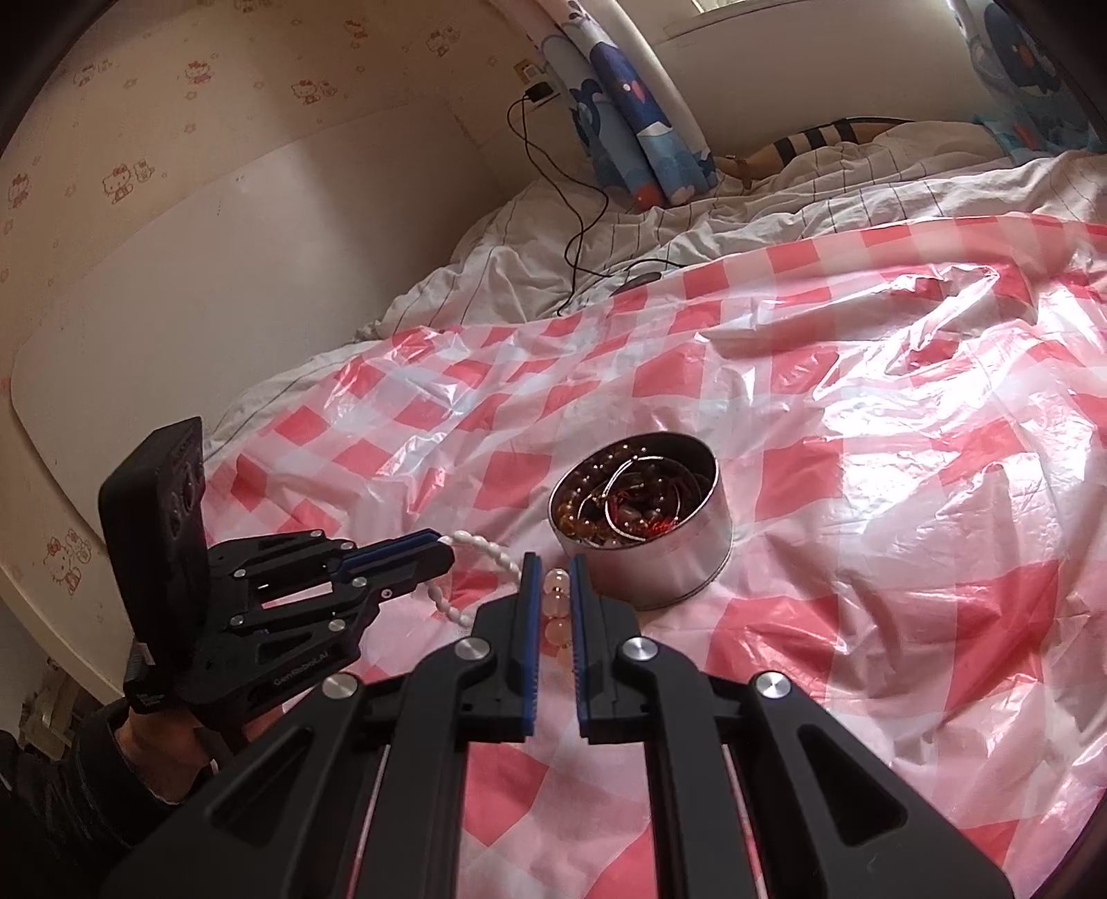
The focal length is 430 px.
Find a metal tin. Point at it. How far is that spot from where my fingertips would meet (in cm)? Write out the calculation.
Where the fingertips would meet: at (559, 581), depth ≈ 12.9 cm
Metal tin: at (659, 572), depth ≈ 20.0 cm
Forward = object depth - fingertip depth = 20.0 - 12.9 = 7.1 cm
Right of the fingertips ≈ 5.0 cm
Down from the fingertips ≈ 1.7 cm
Straight-line distance = sqrt(forward^2 + right^2 + down^2) = sqrt(7.1^2 + 5.0^2 + 1.7^2) = 8.8 cm
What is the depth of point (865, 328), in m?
0.26
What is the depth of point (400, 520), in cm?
40.6
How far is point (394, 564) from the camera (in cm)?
18.6
